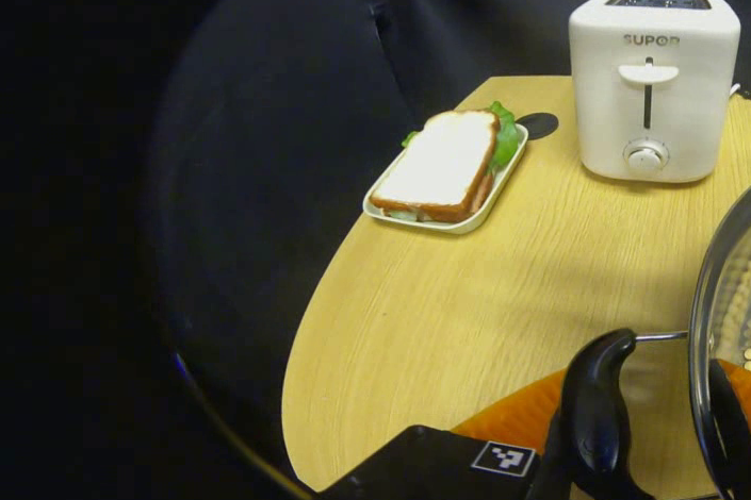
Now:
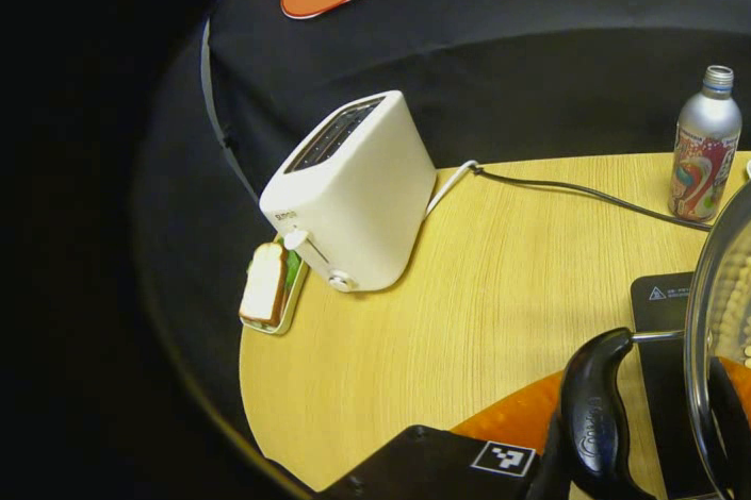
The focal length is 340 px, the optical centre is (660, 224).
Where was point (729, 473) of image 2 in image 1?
on the gripper
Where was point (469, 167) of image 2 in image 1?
[736, 90]
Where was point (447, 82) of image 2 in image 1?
hidden
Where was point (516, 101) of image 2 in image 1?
out of view
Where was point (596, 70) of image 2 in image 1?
out of view
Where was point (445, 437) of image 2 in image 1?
on the gripper
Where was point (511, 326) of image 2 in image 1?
out of view
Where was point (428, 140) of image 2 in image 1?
hidden
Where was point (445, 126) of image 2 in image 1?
hidden
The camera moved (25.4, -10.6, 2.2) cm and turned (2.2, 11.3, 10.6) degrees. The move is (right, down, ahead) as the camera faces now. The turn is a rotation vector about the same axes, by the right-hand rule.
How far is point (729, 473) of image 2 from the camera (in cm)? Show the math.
In image 1: it moves with the camera, so can't triangulate
Depth by eye ≈ 6.9 cm
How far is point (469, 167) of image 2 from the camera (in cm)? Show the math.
In image 1: (736, 90)
Lens distortion: too large to triangulate
Depth by eye ≈ 42.8 cm
